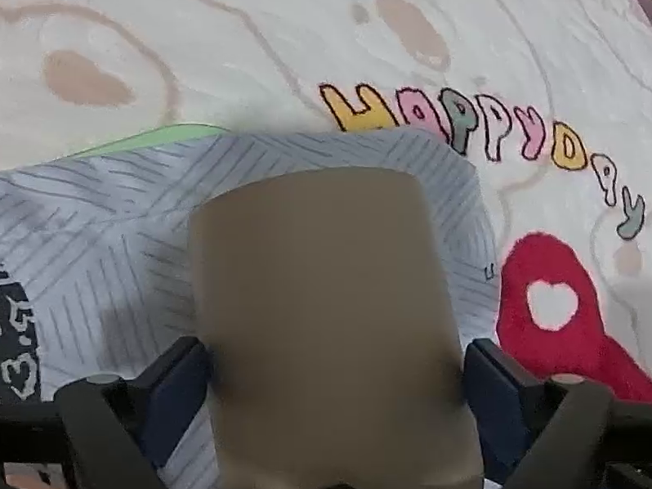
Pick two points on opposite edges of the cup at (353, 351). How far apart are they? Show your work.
Actual span ≈ 5.8 cm
Opposite edges: (215, 372), (458, 337)
Span in the image = √((458 − 215)² + (372 − 337)²) = 246 px
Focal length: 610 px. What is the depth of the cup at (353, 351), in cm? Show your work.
Depth = focal length × actual span ÷ span in the image = 610 × 5.8 ÷ 246 = 14.4 cm
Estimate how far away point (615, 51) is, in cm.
42.8
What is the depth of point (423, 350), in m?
0.13
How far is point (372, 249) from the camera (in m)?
0.14
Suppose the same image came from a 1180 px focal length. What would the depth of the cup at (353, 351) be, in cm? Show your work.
Depth = focal length × actual span ÷ span in the image = 1180 × 5.8 ÷ 246 = 27.8 cm
